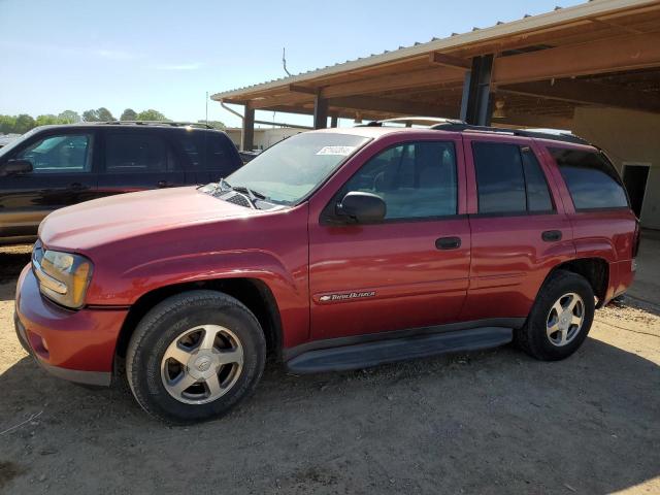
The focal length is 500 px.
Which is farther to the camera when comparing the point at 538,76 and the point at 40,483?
the point at 538,76

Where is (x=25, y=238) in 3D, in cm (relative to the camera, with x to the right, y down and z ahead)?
(-347, -10, 572)

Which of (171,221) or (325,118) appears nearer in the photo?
(171,221)

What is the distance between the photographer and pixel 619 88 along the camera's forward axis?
1195cm

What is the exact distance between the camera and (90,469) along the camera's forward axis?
250 cm

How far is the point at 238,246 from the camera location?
112 inches

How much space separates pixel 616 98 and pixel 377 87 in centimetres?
565

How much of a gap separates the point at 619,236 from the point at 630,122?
1193 centimetres

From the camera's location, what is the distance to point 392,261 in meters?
3.26

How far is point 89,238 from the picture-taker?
9.10 feet

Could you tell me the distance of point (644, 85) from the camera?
11.8 meters

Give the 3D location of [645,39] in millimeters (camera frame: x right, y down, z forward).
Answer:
(4483, -2957, 7152)

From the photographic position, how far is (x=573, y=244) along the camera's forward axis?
159 inches

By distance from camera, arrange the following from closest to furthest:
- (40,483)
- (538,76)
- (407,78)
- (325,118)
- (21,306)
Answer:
(40,483), (21,306), (538,76), (407,78), (325,118)

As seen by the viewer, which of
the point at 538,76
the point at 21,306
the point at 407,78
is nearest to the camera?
the point at 21,306

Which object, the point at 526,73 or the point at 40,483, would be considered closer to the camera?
the point at 40,483

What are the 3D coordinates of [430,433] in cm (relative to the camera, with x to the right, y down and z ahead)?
(61, 112, 304)

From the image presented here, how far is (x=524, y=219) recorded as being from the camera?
3.82m

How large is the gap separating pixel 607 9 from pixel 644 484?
18.2ft

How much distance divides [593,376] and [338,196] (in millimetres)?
2634

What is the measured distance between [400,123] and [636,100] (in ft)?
35.4

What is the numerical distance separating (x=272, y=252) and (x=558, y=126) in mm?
20546

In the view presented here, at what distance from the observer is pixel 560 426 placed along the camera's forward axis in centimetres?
324
